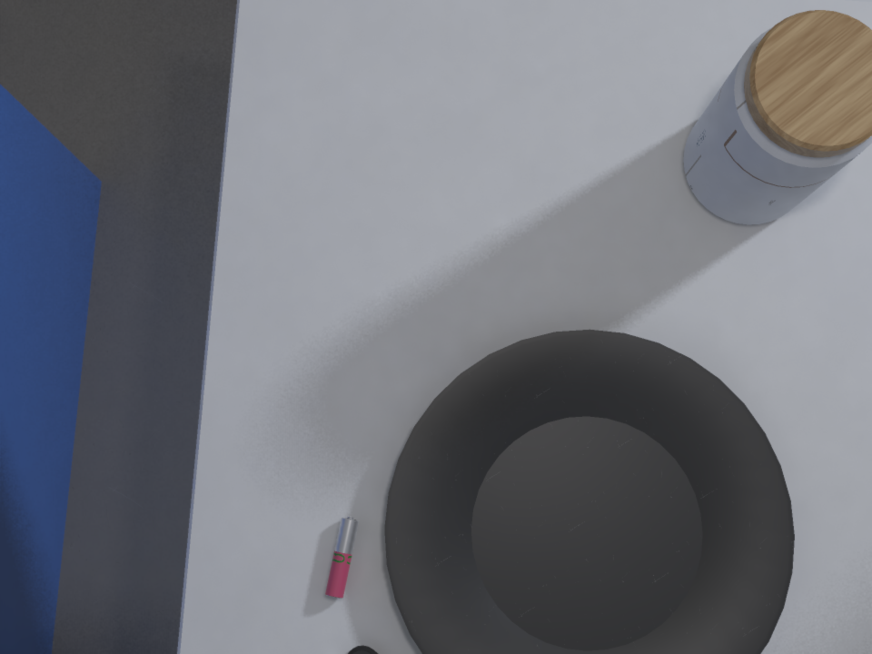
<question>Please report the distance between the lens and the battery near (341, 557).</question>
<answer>The battery near (341, 557) sits about 27.2in away.</answer>
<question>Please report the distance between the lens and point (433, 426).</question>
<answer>Point (433, 426) sits about 27.4in away.</answer>
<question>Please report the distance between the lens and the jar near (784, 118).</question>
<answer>The jar near (784, 118) sits about 22.9in away.</answer>
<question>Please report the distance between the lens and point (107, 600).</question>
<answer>Point (107, 600) sits about 51.5in away.</answer>
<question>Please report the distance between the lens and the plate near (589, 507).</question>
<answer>The plate near (589, 507) sits about 27.6in away.</answer>
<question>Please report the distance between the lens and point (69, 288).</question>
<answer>Point (69, 288) sits about 50.5in away.</answer>
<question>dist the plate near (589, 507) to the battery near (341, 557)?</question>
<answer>The distance is about 5.6in.</answer>
